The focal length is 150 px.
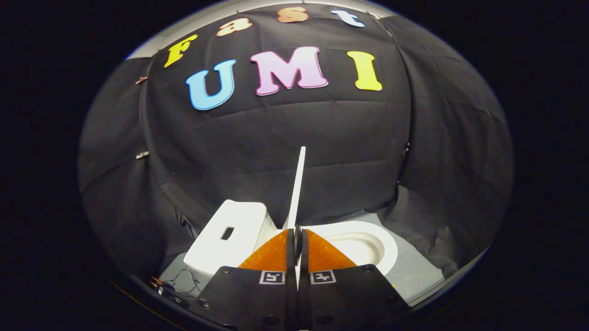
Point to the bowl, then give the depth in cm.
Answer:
(363, 239), 54.7 cm

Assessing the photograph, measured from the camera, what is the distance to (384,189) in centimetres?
97.5

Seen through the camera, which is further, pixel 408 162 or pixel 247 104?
pixel 408 162

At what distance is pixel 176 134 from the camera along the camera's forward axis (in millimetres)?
708

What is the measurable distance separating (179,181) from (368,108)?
4.713 feet

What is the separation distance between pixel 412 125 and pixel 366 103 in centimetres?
38.7

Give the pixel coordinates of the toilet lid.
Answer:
(297, 184)

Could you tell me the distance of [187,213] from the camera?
99.9 cm

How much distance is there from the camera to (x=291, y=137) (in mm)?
780

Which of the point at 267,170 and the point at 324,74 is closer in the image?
the point at 324,74

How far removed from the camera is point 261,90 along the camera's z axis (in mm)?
655

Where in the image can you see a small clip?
[142,154]

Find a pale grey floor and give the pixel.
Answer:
[414,271]

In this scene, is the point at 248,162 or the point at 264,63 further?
the point at 248,162

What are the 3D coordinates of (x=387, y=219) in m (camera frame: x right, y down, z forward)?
(0.817, 0.552, 1.109)

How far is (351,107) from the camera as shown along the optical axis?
27.90 inches

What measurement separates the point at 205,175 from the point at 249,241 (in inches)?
28.75

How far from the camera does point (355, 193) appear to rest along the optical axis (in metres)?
0.97

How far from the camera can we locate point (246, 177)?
34.83 inches

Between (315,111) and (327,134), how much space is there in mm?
159

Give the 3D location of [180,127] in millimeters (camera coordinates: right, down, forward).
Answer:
(-766, -300, 692)
